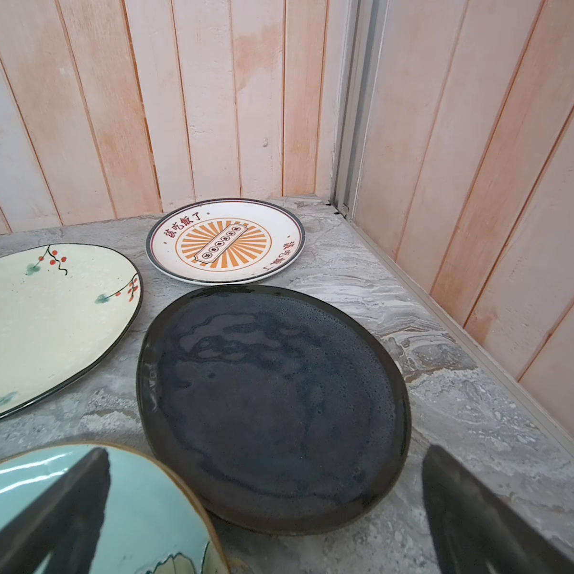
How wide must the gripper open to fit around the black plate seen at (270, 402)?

17.5 cm

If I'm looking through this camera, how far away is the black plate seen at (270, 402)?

22.1 cm

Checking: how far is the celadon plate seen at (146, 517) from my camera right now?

16.0 cm

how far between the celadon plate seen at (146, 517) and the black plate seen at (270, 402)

9.3 cm

